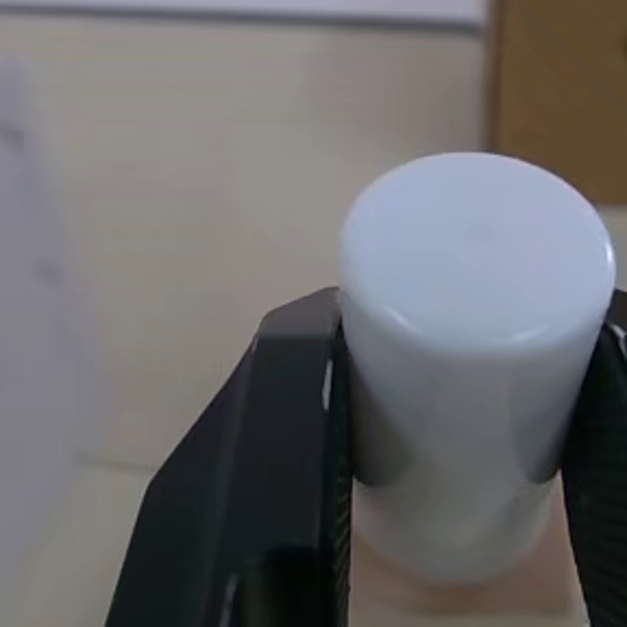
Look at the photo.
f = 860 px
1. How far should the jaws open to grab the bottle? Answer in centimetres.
2.1
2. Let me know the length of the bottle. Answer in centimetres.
4.7
